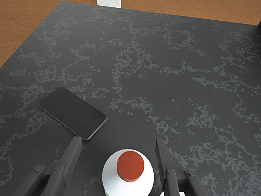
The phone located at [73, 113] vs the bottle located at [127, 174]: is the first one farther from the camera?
Yes.

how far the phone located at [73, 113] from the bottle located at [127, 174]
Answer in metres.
Around 0.233 metres.

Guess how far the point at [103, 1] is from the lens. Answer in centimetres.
Around 205.1 centimetres.

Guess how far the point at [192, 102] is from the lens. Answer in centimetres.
Around 41.8 centimetres.

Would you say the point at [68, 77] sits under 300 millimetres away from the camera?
No.

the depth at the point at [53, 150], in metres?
Around 0.313 metres.

